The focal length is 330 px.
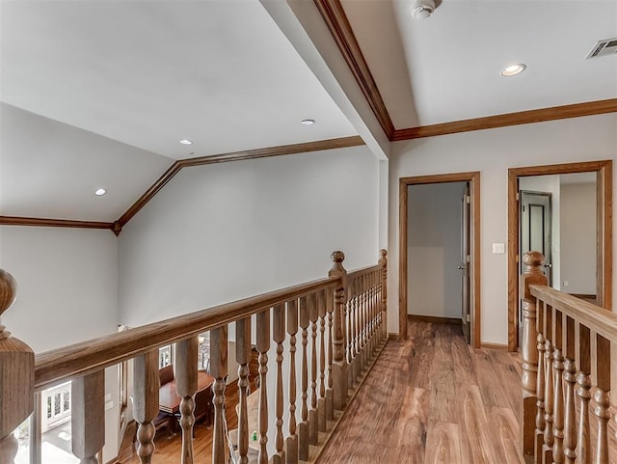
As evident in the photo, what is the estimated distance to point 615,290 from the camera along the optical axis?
300 cm

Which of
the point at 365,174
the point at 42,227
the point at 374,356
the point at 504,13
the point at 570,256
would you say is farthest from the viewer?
the point at 570,256

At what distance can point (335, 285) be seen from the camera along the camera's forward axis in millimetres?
2084

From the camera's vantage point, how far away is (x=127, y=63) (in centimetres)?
242

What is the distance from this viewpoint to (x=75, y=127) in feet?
12.1

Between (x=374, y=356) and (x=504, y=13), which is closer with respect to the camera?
(x=504, y=13)

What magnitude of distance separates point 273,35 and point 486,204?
274 cm

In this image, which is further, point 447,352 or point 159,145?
point 159,145

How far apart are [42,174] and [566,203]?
873 centimetres

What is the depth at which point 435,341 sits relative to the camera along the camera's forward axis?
3766mm

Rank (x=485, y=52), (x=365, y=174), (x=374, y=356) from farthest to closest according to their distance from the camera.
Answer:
1. (x=365, y=174)
2. (x=374, y=356)
3. (x=485, y=52)

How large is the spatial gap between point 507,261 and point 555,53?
1948mm

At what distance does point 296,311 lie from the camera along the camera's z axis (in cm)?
153

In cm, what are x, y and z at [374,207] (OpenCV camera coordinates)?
(81, -30, 399)

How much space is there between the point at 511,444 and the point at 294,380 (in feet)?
4.13

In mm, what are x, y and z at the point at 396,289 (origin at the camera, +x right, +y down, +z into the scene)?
(1030, 675, 3797)

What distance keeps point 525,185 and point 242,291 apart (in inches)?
181

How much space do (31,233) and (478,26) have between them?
604cm

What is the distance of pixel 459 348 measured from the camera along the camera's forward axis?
3.48 metres

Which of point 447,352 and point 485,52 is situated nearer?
point 485,52

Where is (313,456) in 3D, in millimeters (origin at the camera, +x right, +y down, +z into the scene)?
(27, 1150, 1666)

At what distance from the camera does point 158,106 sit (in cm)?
318

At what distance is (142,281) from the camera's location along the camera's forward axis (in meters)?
5.77
